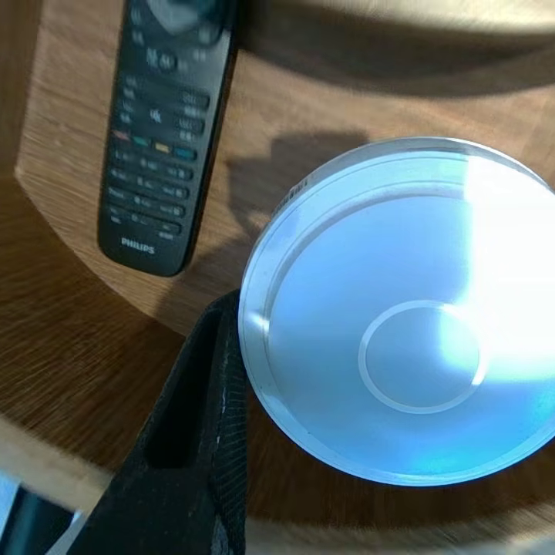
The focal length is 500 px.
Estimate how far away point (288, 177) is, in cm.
24.1
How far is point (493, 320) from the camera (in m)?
0.084
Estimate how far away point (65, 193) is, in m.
0.257
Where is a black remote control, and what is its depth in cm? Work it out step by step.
Location: (175, 47)
Edge pixels: (109, 125), (216, 140)
Size in the image = √((216 − 109)² + (140 − 125)²) = 108 px
Actual size ≈ 4.9 cm
Distance = focal length × actual size / size in the image = 500 × 4.9 / 108 = 22.7 cm
